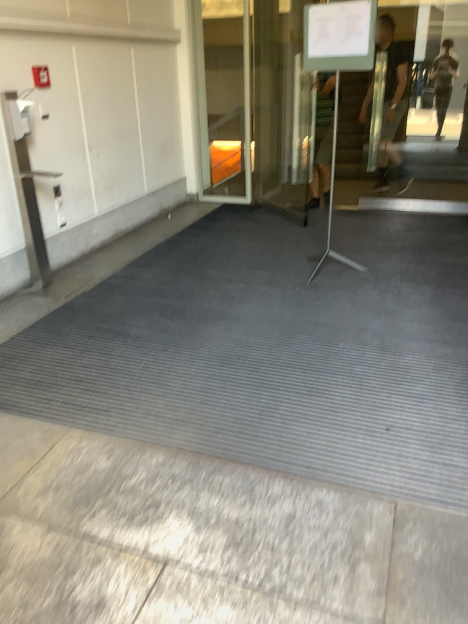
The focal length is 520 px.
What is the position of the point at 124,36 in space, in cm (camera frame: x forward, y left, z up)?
(460, 97, 239)

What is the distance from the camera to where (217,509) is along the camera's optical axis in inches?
72.3

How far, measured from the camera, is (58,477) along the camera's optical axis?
201cm

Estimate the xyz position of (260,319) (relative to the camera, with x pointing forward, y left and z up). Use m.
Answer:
(3.23, -0.17, -0.09)

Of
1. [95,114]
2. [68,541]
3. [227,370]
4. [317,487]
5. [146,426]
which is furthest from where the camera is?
[95,114]

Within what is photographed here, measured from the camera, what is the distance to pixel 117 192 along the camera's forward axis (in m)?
4.84

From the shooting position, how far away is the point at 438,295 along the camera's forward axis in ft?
11.3

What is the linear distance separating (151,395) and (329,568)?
1.20 metres

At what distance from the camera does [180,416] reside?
234cm

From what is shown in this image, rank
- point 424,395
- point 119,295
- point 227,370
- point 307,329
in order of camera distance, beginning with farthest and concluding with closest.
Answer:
point 119,295 → point 307,329 → point 227,370 → point 424,395

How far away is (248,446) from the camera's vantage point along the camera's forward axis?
7.01ft

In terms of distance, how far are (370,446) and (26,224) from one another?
109 inches

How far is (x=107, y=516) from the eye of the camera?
183cm

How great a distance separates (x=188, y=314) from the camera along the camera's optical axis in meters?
3.33

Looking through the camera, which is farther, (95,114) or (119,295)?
(95,114)

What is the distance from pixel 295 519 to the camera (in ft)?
5.86

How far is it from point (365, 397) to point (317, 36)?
2.44 metres

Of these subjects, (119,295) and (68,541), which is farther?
(119,295)

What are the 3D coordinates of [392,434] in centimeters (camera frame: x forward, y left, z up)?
(220, -68, -55)

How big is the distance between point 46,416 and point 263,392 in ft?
3.34

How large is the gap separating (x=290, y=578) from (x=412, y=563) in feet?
1.27

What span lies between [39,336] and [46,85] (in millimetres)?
1934

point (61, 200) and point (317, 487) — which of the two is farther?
point (61, 200)
